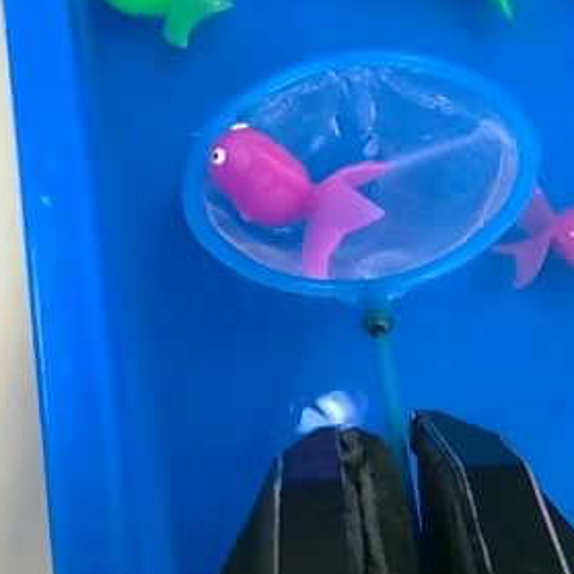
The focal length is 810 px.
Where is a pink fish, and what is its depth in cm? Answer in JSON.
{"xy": [260, 175], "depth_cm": 17.2}
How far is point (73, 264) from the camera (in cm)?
13.6
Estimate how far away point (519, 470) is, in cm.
7.5
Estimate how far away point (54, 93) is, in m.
0.154
